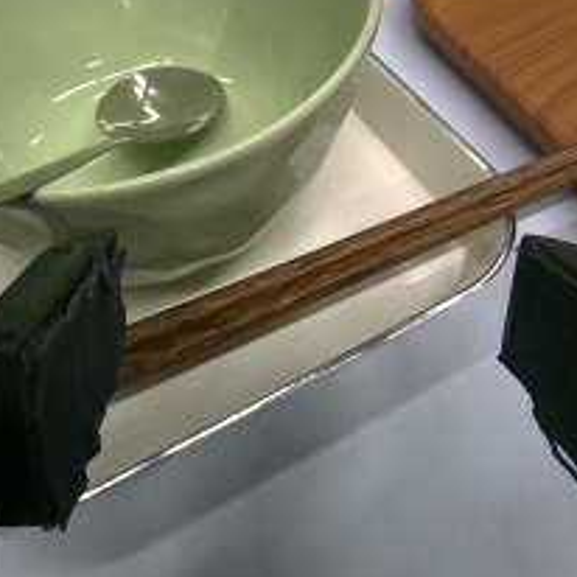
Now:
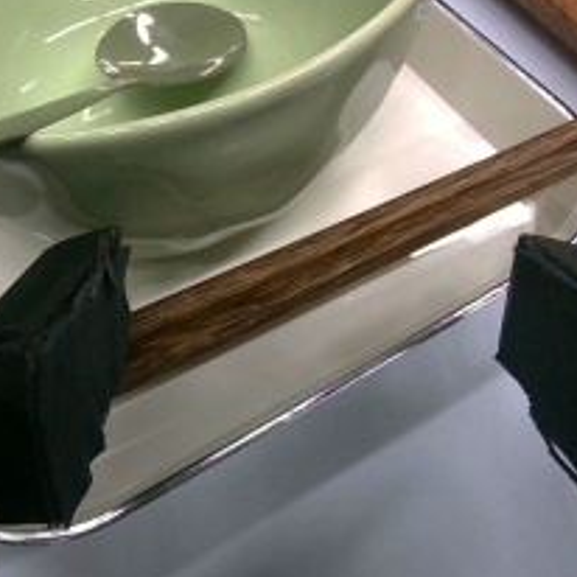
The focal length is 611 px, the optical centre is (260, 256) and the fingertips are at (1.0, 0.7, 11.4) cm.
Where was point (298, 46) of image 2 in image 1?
[267, 108]
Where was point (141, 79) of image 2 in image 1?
[133, 138]
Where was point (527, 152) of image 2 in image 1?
[450, 205]
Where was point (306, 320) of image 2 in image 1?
[254, 344]
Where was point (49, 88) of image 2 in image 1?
[54, 142]
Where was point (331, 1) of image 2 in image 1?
[293, 72]
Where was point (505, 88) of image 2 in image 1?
[440, 148]
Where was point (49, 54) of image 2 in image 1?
[56, 112]
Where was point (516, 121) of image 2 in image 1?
[450, 177]
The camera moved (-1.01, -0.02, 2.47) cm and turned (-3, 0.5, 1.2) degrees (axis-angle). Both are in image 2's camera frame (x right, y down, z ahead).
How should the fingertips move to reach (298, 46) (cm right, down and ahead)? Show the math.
In image 1: (267, 108)
Lens distortion: small
With the camera's turn undone = (267, 108) rotated by (3, -0.5, -1.2) degrees = (258, 74)
Shift in x = 258 - 298 = -40 px
Pixels from centre = 258 - 260 = -2 px
Depth = (focal length × move right - pixels from centre × move ahead) / shift = (611 × (-1.01) - (-2) × 2.47) / (-40) = (-617.11 - (-4.94)) / (-40) = -612.17 / (-40) = 15.3 cm
Right of the camera = (x - centre x) × depth / focal length = (298 - 260) × 15.3 / 611 = 1.0 cm
Down from the camera = (y - centre y) × depth / focal length = (46 - 256) × 15.3 / 611 = -5.3 cm
Offset = (right, down, depth) - fingertips = (1.0, -5.3, 15.3) - (1.0, 0.7, 11.4) = (0.0, -6.0, 3.9) cm
Between the fingers? no
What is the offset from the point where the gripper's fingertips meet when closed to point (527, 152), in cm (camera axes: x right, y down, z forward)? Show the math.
In image 1: (450, 205)
Lens distortion: small
With the camera's turn undone = (450, 205) rotated by (3, -0.5, -1.2) degrees = (444, 169)
Shift in x = 444 - 527 = -83 px
Pixels from centre = 444 - 260 = 184 px
Depth = (focal length × move right - pixels from centre × move ahead) / shift = (611 × (-1.01) - 184 × 2.47) / (-83) = (-617.11 - 454.48) / (-83) = -1071.59 / (-83) = 12.9 cm
Right of the camera = (x - centre x) × depth / focal length = (527 - 260) × 12.9 / 611 = 5.6 cm
Down from the camera = (y - centre y) × depth / focal length = (152 - 256) × 12.9 / 611 = -2.2 cm
Offset = (right, down, depth) - fingertips = (5.6, -2.2, 12.9) - (1.0, 0.7, 11.4) = (4.6, -2.9, 1.5) cm
Between the fingers? no
